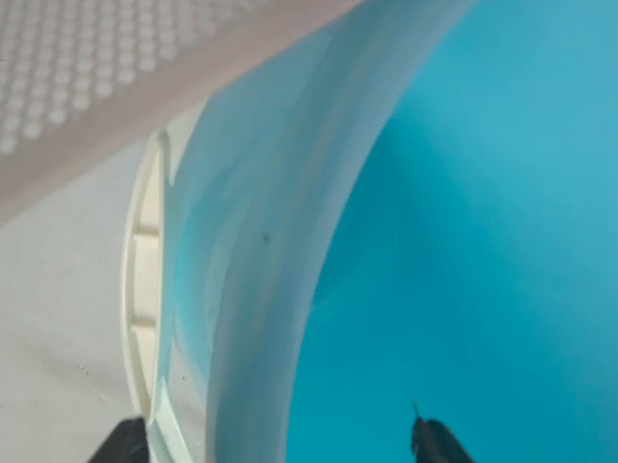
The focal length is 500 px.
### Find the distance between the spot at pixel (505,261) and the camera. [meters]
around 0.22 m

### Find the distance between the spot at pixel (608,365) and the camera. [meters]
around 0.20 m

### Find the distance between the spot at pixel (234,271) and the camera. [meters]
around 0.08 m

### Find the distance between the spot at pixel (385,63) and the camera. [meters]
around 0.08 m

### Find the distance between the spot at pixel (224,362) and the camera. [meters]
around 0.09 m

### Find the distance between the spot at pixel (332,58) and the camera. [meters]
around 0.08 m

